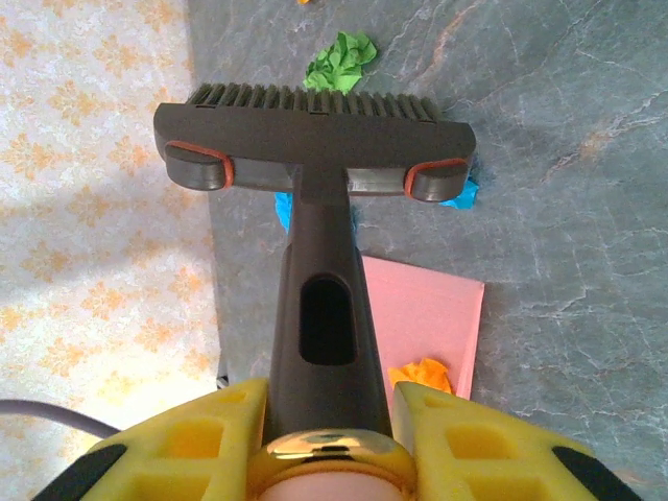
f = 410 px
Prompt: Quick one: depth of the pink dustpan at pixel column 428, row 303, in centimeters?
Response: 29.4 cm, roughly.

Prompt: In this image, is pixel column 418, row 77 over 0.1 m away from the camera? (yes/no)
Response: Yes

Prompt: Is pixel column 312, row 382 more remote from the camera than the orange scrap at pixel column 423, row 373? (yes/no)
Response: No

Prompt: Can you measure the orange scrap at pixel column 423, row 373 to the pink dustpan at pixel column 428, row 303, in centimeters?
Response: Just about 5.2 cm.

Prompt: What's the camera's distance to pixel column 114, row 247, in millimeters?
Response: Estimated at 612 mm.

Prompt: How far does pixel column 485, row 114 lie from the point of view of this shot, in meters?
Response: Depth: 0.237 m.

